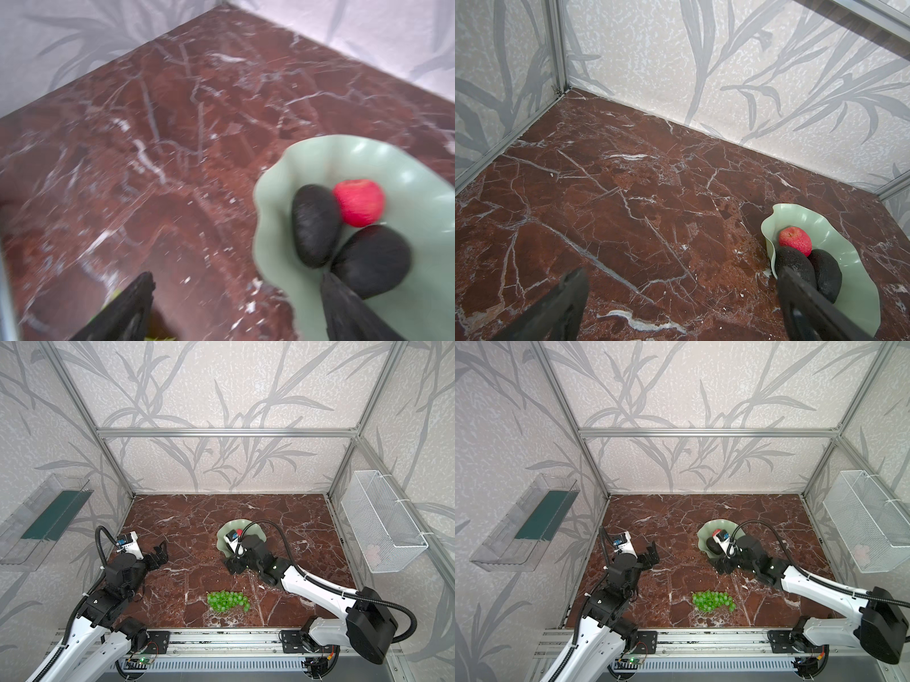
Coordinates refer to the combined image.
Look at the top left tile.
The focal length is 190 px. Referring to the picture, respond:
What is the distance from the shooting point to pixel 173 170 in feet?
1.07

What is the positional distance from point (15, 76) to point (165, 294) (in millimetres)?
583

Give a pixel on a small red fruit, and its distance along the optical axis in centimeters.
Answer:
(359,201), 21.5 centimeters

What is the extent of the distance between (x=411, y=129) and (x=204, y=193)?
0.37m

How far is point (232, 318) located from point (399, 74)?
54.8cm

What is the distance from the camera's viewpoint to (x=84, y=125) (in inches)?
15.70

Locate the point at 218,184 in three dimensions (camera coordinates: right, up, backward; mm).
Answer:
(-14, -21, -305)

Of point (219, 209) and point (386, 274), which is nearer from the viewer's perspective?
point (386, 274)

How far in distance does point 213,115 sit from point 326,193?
0.25m

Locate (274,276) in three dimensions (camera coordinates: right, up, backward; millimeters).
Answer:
(45, -95, -182)

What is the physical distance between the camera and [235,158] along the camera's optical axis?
32.6 cm

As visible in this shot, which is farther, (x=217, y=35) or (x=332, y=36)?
(x=217, y=35)

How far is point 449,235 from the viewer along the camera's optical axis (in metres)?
0.19

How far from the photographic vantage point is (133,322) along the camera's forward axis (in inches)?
3.13

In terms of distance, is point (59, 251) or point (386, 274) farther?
point (59, 251)

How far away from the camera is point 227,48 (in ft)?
1.59

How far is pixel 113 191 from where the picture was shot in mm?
319

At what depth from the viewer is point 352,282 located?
0.617 ft
